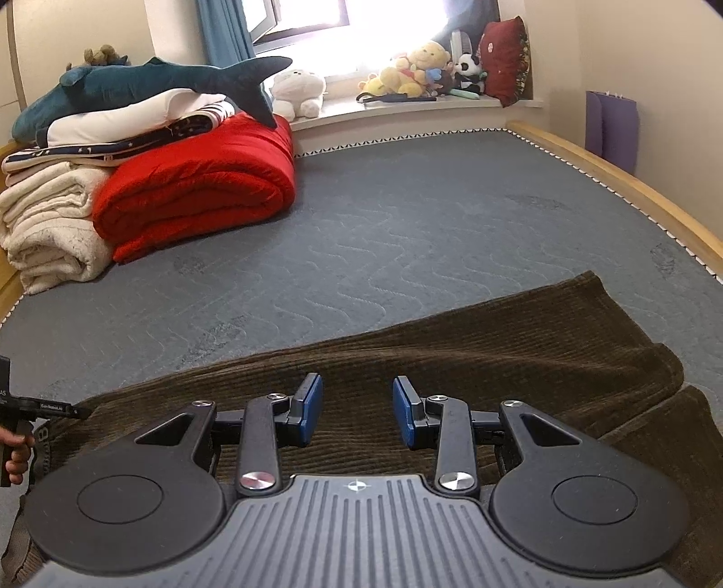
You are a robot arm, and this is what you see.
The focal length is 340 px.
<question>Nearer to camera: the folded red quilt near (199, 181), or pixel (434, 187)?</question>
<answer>The folded red quilt near (199, 181).</answer>
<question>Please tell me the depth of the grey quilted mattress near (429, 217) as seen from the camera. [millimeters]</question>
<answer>660 millimeters.</answer>
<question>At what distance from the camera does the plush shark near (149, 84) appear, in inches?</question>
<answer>27.1 inches.</answer>
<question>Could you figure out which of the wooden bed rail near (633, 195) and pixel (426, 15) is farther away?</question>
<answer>Pixel (426, 15).</answer>
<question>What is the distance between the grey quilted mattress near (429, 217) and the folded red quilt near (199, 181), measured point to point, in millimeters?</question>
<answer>514 millimeters.</answer>
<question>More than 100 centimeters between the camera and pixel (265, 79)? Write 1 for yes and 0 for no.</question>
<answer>0</answer>
